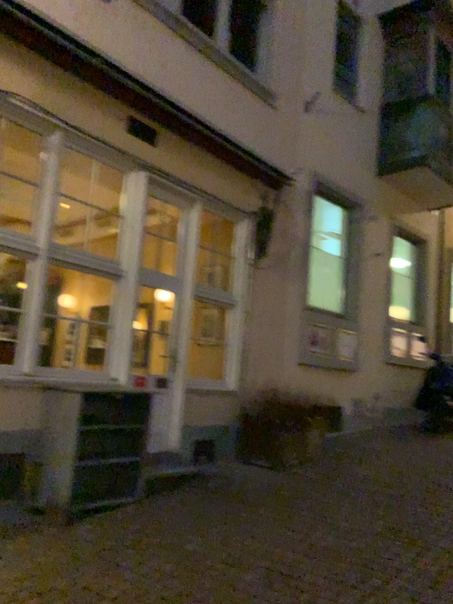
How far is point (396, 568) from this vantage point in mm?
3227

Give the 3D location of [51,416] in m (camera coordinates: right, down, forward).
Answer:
(-1.29, 0.84, 4.05)

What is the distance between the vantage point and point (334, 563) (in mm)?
3269

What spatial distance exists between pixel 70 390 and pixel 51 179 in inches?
66.3

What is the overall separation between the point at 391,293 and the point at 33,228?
280 centimetres

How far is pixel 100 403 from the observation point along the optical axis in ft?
14.8

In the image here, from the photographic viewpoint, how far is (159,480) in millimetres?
4746

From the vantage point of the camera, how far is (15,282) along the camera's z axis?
165 inches

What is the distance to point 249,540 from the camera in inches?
142

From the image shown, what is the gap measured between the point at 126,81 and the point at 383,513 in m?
3.99

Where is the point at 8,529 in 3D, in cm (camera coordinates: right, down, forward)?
(-142, 148, 357)

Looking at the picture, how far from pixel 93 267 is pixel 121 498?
74.7 inches

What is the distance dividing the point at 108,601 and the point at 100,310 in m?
2.54

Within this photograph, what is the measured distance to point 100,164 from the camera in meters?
4.84

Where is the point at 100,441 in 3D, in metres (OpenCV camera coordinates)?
(-1.03, 1.15, 4.52)

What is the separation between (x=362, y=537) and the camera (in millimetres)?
3684

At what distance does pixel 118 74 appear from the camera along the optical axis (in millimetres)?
4470

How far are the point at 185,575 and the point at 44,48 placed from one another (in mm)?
3761
